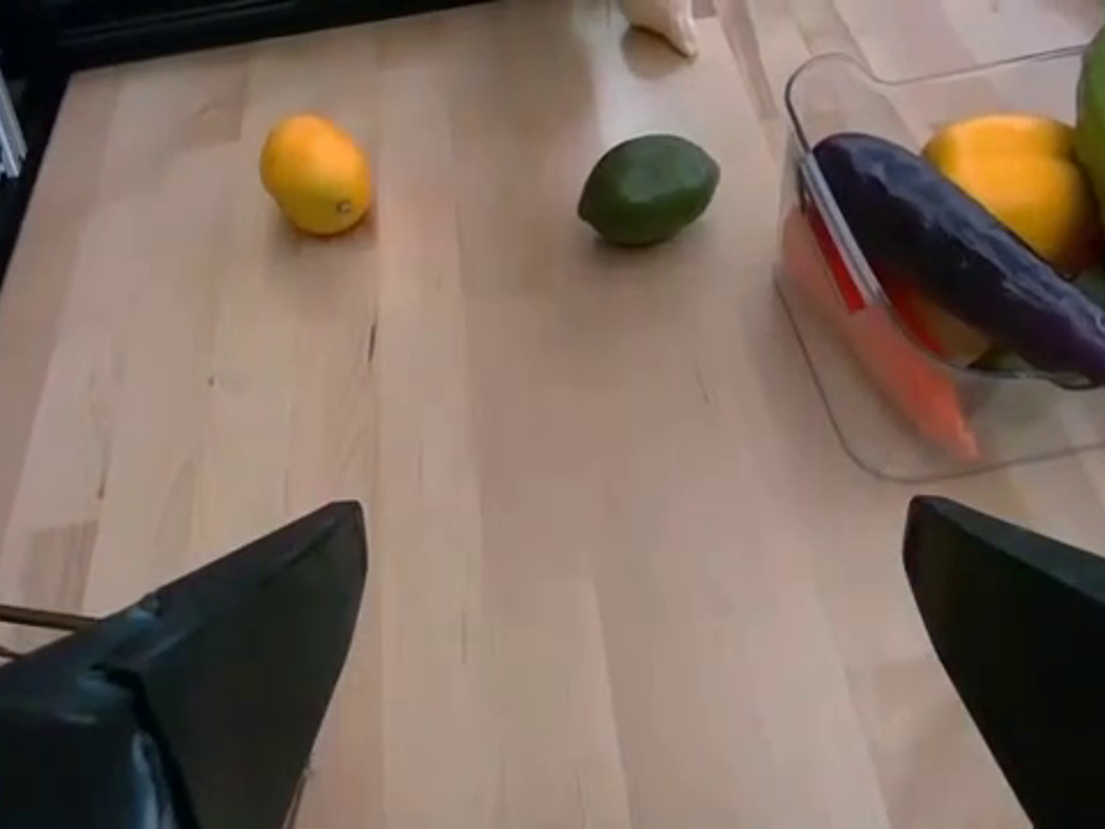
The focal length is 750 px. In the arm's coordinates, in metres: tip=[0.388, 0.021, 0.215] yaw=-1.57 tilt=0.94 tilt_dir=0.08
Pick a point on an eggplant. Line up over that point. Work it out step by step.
Eggplant: at (926, 231)
Going straight down, the gripper lands at: (640, 766)
Error right in the image ≈ 0.125 m
Error up in the image ≈ 0.181 m
Image right, in the arm's axes = (cos(yaw), sin(yaw)) = (cos(-1.57), sin(-1.57)) = (0.001, -1.000)
Image up, in the arm's axes = (-sin(yaw), cos(yaw)) = (1.000, 0.001)
Move = error right × image right + error up × image up = 0.125 × (0.001, -1.000) + 0.181 × (1.000, 0.001) = (0.181, -0.125) m
New position = tip + move = (0.388, 0.021) + (0.181, -0.125) = (0.569, -0.104) m
Length of the move = √(0.181² + (-0.125)²) = 0.220 m
Lined up before moving (within 0.02 m)? 0.220 ≥ 0.02, so no
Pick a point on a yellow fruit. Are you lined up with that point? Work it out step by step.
Yellow fruit: at (311, 162)
Going straight down, the gripper lands at: (640, 766)
Error right in the image ≈ -0.160 m
Error up in the image ≈ 0.293 m
Image right, in the arm's axes = (cos(yaw), sin(yaw)) = (cos(-1.57), sin(-1.57)) = (0.001, -1.000)
Image up, in the arm's axes = (-sin(yaw), cos(yaw)) = (1.000, 0.001)
Move = error right × image right + error up × image up = -0.160 × (0.001, -1.000) + 0.293 × (1.000, 0.001) = (0.293, 0.160) m
New position = tip + move = (0.388, 0.021) + (0.293, 0.160) = (0.681, 0.181) m
Length of the move = √(0.293² + 0.160²) = 0.334 m
Lined up (within 0.02 m)? 0.334 ≥ 0.02, so no
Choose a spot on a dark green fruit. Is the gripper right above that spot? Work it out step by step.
Dark green fruit: at (654, 176)
Going straight down, the gripper lands at: (640, 766)
Error right in the image ≈ 0.023 m
Error up in the image ≈ 0.264 m
Image right, in the arm's axes = (cos(yaw), sin(yaw)) = (cos(-1.57), sin(-1.57)) = (0.001, -1.000)
Image up, in the arm's axes = (-sin(yaw), cos(yaw)) = (1.000, 0.001)
Move = error right × image right + error up × image up = 0.023 × (0.001, -1.000) + 0.264 × (1.000, 0.001) = (0.264, -0.023) m
New position = tip + move = (0.388, 0.021) + (0.264, -0.023) = (0.652, -0.002) m
Length of the move = √(0.264² + (-0.023)²) = 0.265 m
Lined up (within 0.02 m)? 0.265 ≥ 0.02, so no
